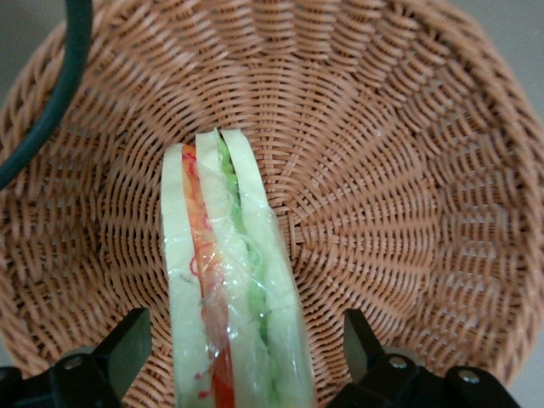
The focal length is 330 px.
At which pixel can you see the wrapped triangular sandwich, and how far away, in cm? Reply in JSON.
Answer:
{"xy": [230, 281], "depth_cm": 13.0}

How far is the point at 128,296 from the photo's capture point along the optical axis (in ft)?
0.697

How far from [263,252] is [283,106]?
98 mm

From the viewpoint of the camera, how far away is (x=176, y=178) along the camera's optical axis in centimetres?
16.4

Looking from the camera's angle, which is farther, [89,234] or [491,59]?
[89,234]

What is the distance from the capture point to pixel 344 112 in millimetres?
197

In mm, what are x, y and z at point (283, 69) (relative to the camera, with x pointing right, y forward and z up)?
(5, 197, 83)

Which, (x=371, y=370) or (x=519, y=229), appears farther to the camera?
(x=519, y=229)

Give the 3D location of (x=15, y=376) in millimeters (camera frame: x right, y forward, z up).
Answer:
(-79, 101, -51)

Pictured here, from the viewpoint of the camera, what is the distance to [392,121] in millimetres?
200

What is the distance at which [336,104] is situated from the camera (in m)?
0.197

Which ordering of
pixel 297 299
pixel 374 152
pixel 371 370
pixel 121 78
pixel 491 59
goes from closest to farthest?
pixel 371 370 → pixel 297 299 → pixel 491 59 → pixel 121 78 → pixel 374 152

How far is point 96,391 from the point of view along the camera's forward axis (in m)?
0.088

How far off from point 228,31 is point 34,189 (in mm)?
135

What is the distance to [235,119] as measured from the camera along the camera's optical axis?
0.649 feet

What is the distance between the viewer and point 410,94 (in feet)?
0.611

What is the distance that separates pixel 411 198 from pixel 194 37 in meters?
0.156

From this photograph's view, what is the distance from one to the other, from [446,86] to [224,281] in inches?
5.84
